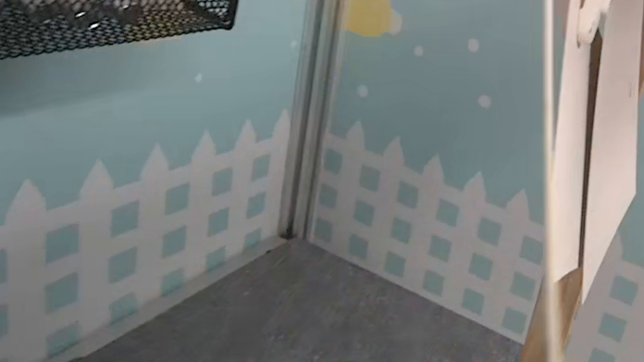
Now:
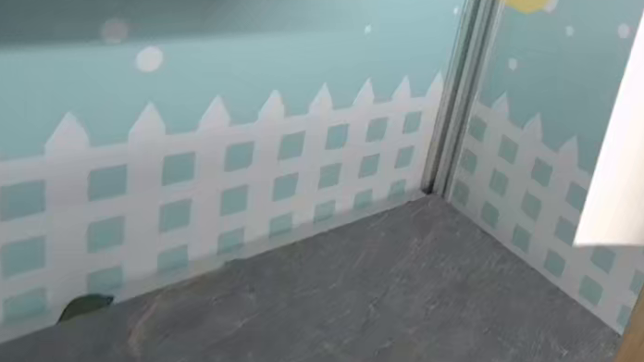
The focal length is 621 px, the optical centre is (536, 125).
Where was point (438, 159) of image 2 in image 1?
[293, 200]
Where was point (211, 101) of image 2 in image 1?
[19, 187]
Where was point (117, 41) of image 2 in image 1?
out of view
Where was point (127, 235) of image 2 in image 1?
out of view
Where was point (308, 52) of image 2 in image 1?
[133, 112]
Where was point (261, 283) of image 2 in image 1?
out of view
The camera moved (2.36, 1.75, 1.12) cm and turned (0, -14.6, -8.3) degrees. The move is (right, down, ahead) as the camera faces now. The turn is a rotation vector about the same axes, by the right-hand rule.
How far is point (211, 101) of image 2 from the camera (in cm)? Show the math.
Same point in image 1: (19, 187)
Lens distortion: small
Corrected for the turn = (19, 187) rotated by (0, 14.6, 8.3) degrees = (241, 124)
Shift in x = 241 - 211 = 30 px
Pixels from centre = 241 - 536 = -295 px
Depth = (focal length * move right - pixels from centre * move ahead) / shift = (621 * 2.36 - (-295) * 1.12) / 30 = (1465.56 - (-330.4)) / 30 = 1795.96 / 30 = 59.9 cm
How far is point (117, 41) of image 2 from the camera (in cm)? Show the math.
Same point in image 1: out of view, so can't triangulate
Depth by eye ~ 50.5 cm
